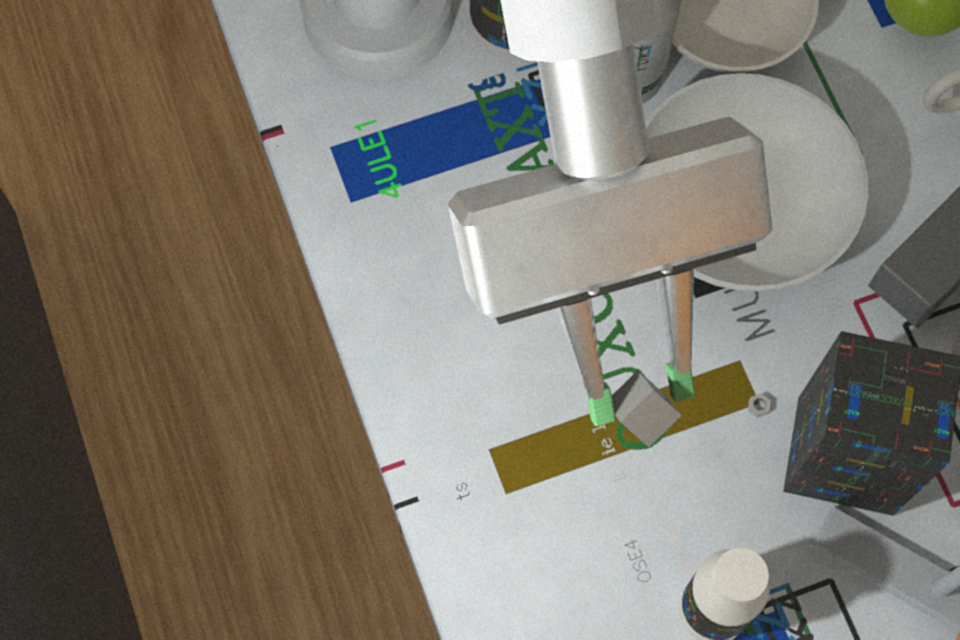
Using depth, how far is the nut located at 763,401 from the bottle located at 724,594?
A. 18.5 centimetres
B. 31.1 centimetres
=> A.
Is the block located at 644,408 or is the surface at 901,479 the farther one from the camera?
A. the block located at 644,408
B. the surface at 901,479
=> B.
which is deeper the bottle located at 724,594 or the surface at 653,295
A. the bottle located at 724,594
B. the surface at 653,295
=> B.
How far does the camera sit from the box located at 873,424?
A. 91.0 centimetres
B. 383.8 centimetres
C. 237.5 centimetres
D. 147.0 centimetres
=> A.
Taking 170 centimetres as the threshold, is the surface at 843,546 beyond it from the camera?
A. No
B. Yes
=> A.
